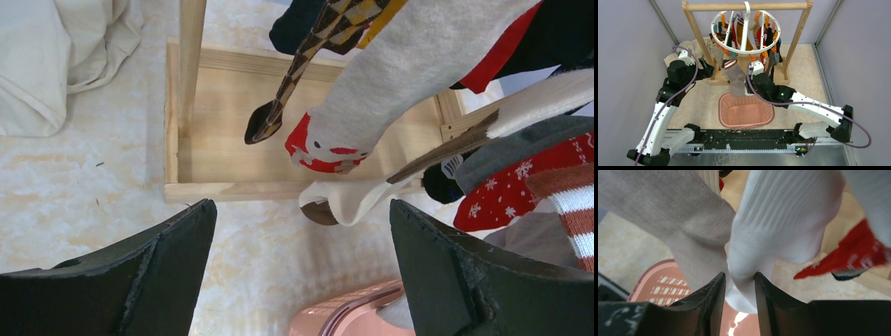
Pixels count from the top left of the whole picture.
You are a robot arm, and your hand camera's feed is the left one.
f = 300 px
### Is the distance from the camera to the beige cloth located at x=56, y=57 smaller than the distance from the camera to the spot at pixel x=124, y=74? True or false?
True

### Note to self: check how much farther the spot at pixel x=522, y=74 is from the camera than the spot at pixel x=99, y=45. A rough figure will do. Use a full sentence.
Behind the spot at pixel x=99, y=45, at a greater camera distance, sits the spot at pixel x=522, y=74, by 390 mm.

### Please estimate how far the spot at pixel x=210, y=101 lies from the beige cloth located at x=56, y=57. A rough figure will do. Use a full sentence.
The beige cloth located at x=56, y=57 lies at a distance from the spot at pixel x=210, y=101 of about 194 mm.

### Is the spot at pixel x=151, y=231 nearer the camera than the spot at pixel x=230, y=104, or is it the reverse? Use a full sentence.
Depth-wise, of the spot at pixel x=151, y=231 and the spot at pixel x=230, y=104, the nearer is the spot at pixel x=151, y=231.

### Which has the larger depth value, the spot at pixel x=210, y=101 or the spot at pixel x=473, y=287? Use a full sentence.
Of the spot at pixel x=210, y=101 and the spot at pixel x=473, y=287, the more remote from the camera is the spot at pixel x=210, y=101.

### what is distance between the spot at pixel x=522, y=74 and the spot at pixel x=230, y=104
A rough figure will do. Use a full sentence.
The spot at pixel x=230, y=104 lies at a distance from the spot at pixel x=522, y=74 of about 786 mm.

